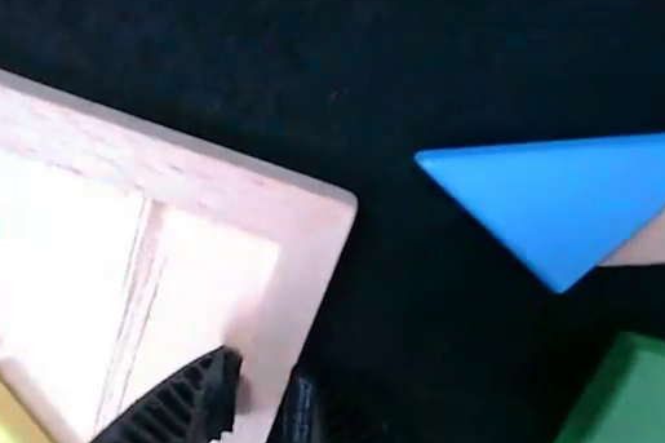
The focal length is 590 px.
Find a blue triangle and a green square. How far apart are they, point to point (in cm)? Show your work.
Blue triangle: at (558, 199), depth ≈ 9.4 cm
Green square: at (642, 437), depth ≈ 10.9 cm
Offset in the image plane ≈ 4.7 cm
Depth offset = 10.9 − 9.4 = 1.5 cm
Straight-line distance = √(offset in the image plane² + depth offset²) = √(4.7² + 1.5²) = 4.9 cm
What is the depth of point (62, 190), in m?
0.112
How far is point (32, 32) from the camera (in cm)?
9.6
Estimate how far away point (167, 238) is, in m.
0.116
